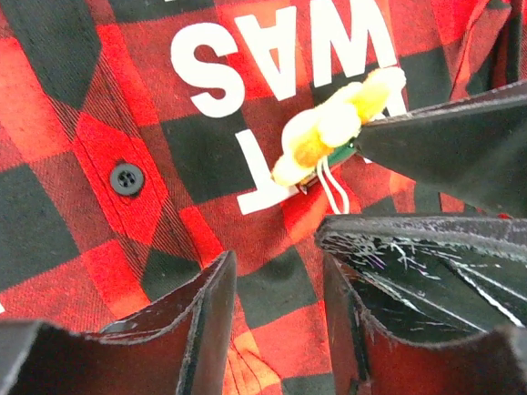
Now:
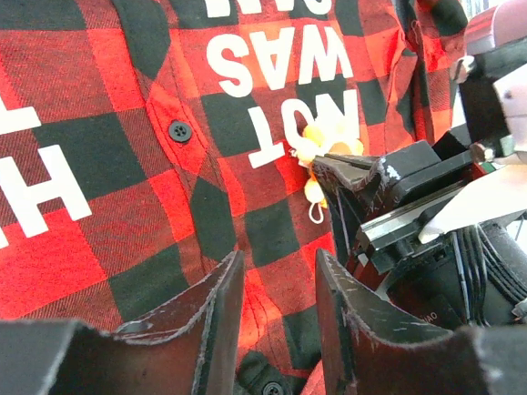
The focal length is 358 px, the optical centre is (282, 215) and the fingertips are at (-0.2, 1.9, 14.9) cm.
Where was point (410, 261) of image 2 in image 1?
out of view
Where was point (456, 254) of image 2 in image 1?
out of view
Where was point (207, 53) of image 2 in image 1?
[172, 55]
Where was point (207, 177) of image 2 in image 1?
[166, 245]
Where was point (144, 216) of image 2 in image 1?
[74, 310]
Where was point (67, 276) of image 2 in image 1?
out of view
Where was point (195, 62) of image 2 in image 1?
[151, 71]
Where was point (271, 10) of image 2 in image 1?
out of view
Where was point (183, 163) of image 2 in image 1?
[131, 226]
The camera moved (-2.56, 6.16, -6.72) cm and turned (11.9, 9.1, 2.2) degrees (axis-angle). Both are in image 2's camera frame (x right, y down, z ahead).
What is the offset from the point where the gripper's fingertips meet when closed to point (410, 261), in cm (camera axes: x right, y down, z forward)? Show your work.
Match in image 1: out of view, so can't triangulate
Depth by eye ≈ 13.3 cm
Right of the camera = (x - centre x) · depth / focal length = (410 - 282) · 13.3 / 358 = 4.8 cm
Down from the camera = (y - centre y) · depth / focal length = (261 - 215) · 13.3 / 358 = 1.7 cm
From the fingertips = (right, down, depth) - fingertips = (4.8, 1.7, 13.3) - (-0.2, 1.9, 14.9) = (5.0, -0.2, -1.6) cm
Is that point where the fingertips would close? maybe
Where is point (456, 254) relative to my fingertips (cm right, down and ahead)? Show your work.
Match in image 1: out of view, so can't triangulate
Depth by eye ≈ 13.3 cm
Right of the camera = (x - centre x) · depth / focal length = (456 - 282) · 13.3 / 358 = 6.5 cm
Down from the camera = (y - centre y) · depth / focal length = (254 - 215) · 13.3 / 358 = 1.4 cm
From the fingertips = (right, down, depth) - fingertips = (6.5, 1.4, 13.3) - (-0.2, 1.9, 14.9) = (6.7, -0.5, -1.6) cm
Is that point where the fingertips would close? no
